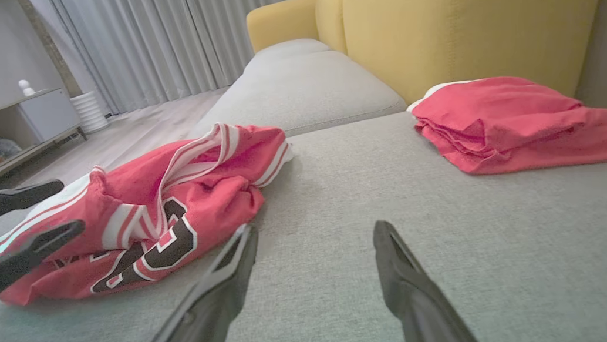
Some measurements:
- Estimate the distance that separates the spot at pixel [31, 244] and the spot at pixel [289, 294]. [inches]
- approx. 6.2in
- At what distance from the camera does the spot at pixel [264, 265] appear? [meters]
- approx. 0.214m
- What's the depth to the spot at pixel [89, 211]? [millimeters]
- approx. 208mm
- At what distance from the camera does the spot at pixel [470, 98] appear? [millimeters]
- approx. 319mm
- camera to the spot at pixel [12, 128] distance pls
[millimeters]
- approx. 2244mm
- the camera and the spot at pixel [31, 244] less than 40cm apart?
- yes
